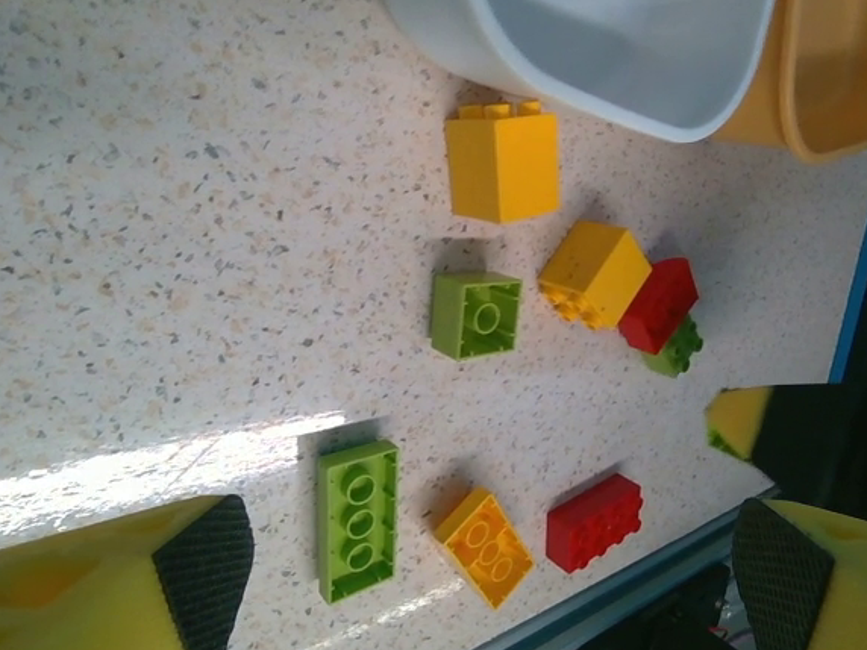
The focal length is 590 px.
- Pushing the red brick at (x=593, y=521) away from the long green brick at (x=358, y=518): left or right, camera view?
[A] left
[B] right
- [B]
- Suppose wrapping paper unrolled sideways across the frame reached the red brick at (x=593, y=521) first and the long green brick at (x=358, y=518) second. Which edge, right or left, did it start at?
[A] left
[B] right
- [B]
